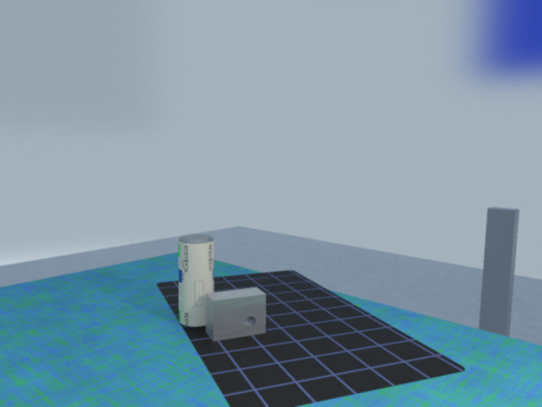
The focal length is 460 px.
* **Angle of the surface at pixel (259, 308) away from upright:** 0 deg
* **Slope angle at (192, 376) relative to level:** 0 deg
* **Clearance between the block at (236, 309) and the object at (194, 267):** 1.3 centimeters
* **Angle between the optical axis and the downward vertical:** 83 deg
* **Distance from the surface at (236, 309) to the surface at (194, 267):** 8.7 centimeters
